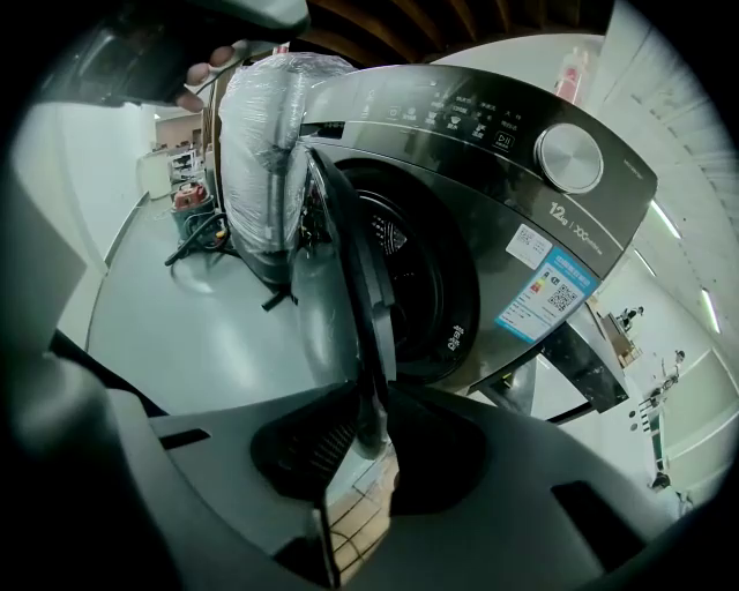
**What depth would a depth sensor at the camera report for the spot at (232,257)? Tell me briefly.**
It's 0.983 metres away.

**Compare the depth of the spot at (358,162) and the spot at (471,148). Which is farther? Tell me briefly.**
The spot at (358,162) is the farther one.

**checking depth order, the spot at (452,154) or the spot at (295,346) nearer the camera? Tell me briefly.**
The spot at (452,154) is closest.

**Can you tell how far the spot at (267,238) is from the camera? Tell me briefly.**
Depth: 0.688 metres.

